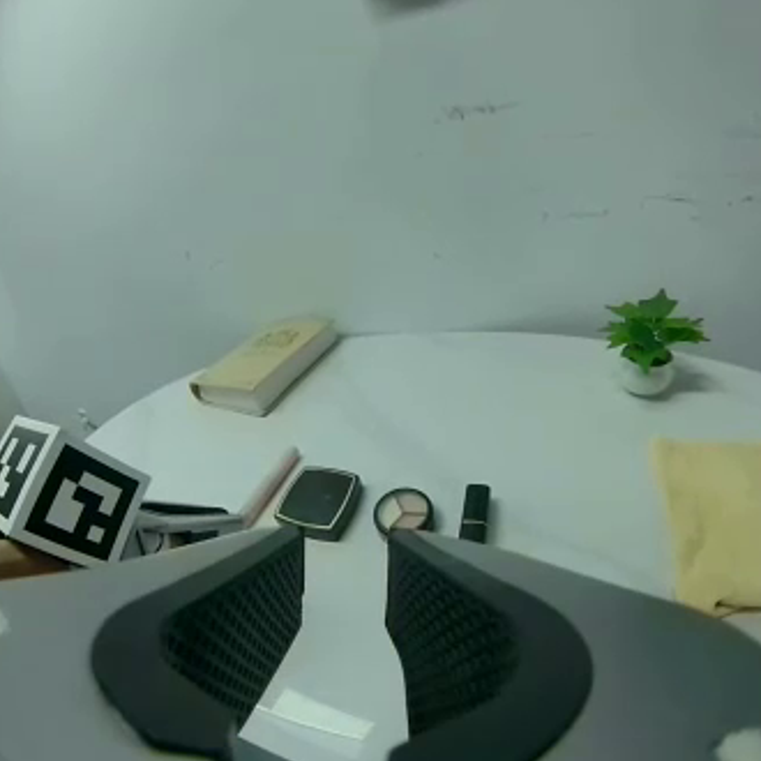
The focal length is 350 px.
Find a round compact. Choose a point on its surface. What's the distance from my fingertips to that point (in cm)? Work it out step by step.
Where the fingertips would meet: pixel (332, 531), depth ≈ 10.7 cm
Round compact: pixel (407, 508), depth ≈ 27.4 cm
Forward = object depth − fingertip depth = 27.4 − 10.7 = 16.7 cm
Right of the fingertips ≈ 5.0 cm
Down from the fingertips ≈ 6.4 cm
Straight-line distance = √(forward² + right² + down²) = √(16.7² + 5.0² + 6.4²) = 18.6 cm
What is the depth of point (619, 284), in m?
0.422
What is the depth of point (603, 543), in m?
0.212
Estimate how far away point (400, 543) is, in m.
0.098
